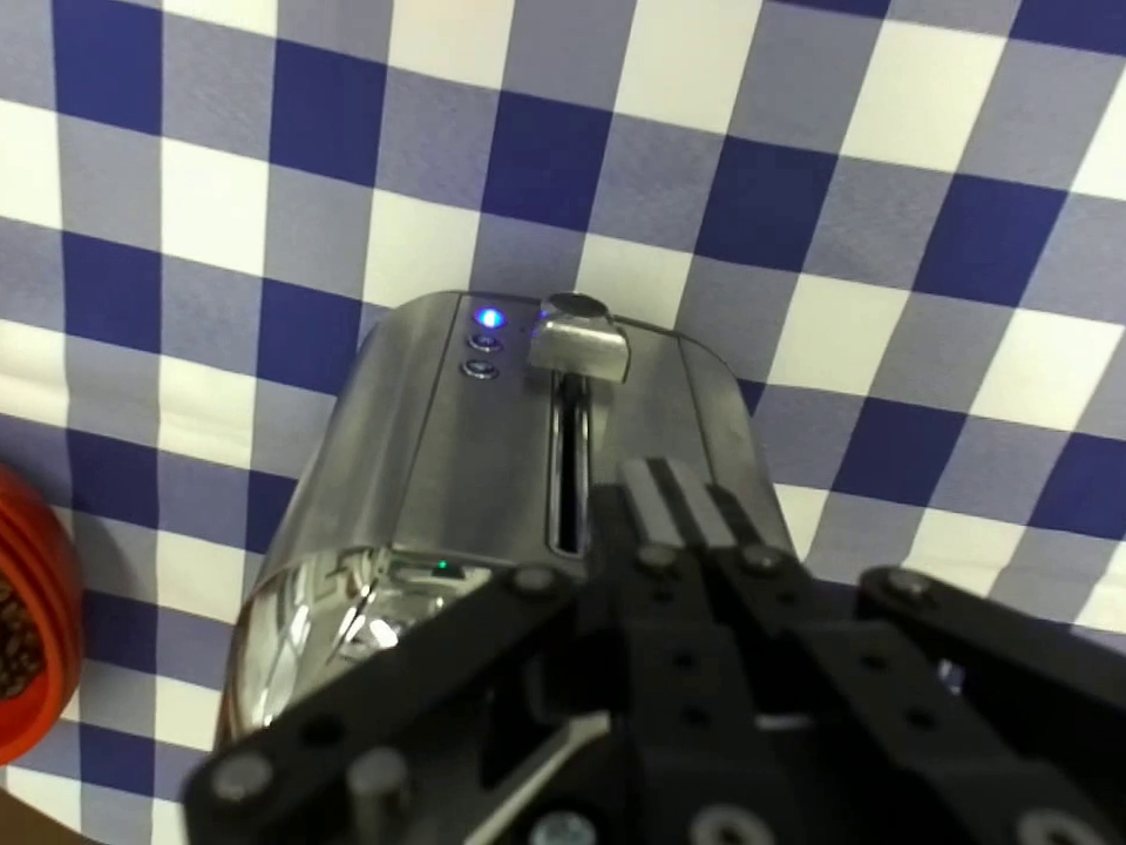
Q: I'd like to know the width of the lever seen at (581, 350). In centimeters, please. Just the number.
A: 3.0
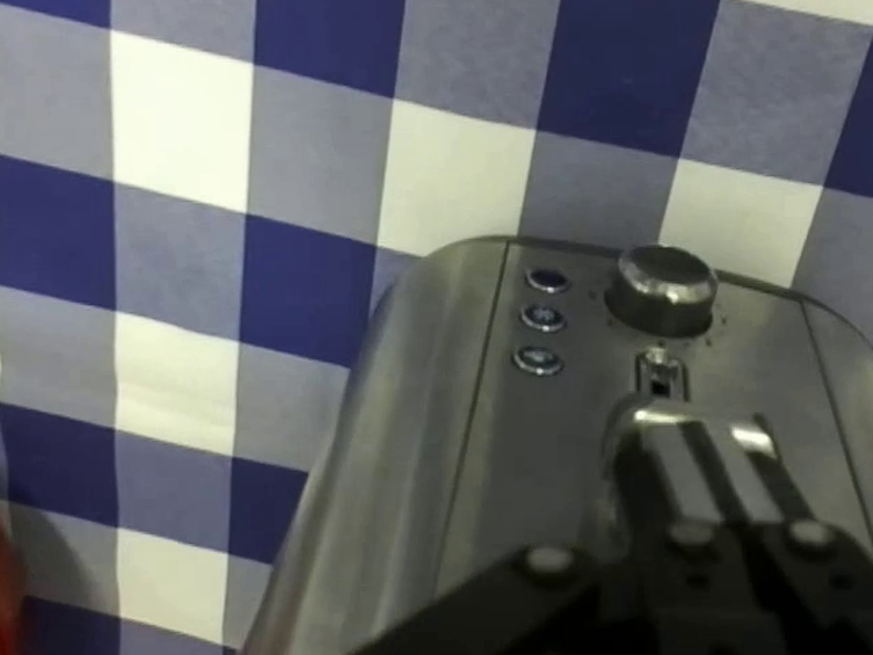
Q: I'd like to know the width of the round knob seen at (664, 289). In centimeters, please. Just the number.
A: 2.4
